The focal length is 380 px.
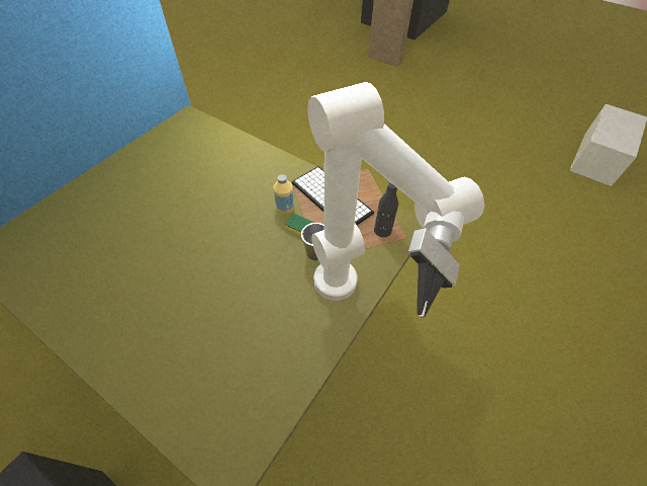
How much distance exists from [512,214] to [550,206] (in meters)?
0.253

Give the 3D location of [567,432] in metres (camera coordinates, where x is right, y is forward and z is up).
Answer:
(0.963, 1.500, -0.748)

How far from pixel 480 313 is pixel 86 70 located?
186.5cm

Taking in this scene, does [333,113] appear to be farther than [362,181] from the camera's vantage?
No

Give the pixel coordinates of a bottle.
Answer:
(283, 194)

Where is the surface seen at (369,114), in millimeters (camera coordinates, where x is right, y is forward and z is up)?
(80, 663, 223)

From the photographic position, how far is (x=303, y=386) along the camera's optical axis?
976mm

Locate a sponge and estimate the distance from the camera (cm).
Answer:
[296,224], 126.1 cm

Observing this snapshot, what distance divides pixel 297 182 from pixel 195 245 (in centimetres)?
42.2

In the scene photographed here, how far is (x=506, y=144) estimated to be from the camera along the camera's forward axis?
8.359 feet

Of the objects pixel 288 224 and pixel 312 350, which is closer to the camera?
pixel 312 350

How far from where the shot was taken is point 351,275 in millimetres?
1134

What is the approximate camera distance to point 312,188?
1.372m

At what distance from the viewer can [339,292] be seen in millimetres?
1101

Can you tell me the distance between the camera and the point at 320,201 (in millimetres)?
1332

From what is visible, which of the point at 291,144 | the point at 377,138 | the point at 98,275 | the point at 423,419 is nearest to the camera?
the point at 377,138

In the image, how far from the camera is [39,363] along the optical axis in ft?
5.371

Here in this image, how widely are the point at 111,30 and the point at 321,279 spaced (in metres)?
1.095

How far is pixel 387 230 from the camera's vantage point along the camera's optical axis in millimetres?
1235
